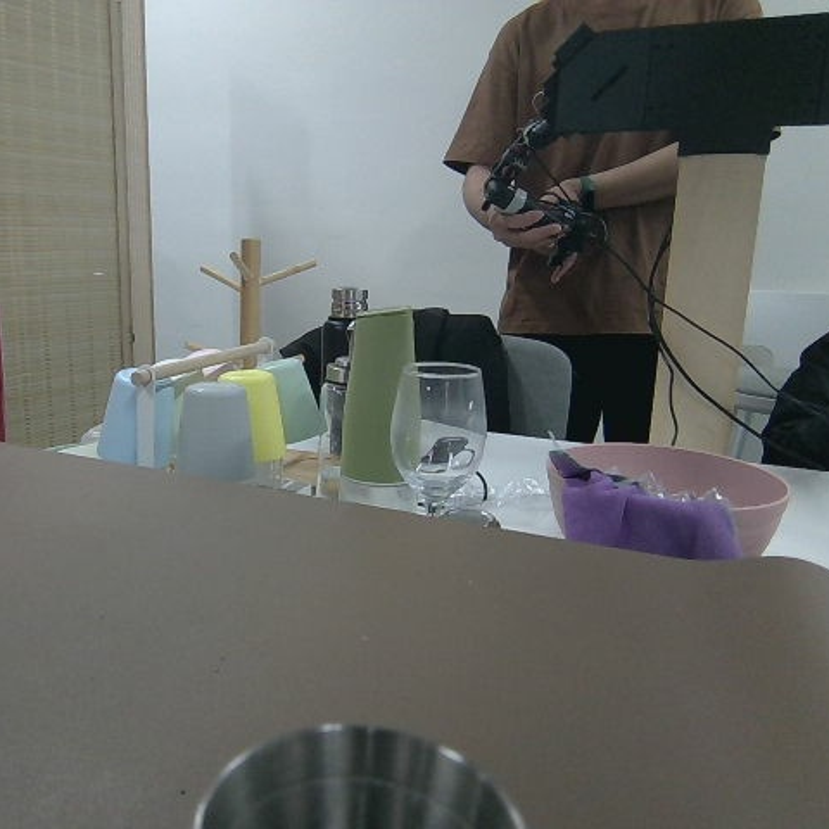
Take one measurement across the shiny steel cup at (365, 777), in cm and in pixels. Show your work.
Actual span ≈ 9.9 cm
Endpoints: (220, 777), (486, 777)
Span in pixels = 486 - 220 = 266 px
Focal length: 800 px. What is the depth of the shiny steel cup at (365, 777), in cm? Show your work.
Distance = focal length × actual span / span in pixels = 800 × 9.9 / 266 = 29.8 cm
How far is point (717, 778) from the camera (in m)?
0.30
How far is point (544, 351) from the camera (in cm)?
132.7
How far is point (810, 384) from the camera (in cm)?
127.4
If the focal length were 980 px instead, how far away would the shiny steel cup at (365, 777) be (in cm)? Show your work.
Distance = focal length × actual span / span in pixels = 980 × 9.9 / 266 = 36.5 cm
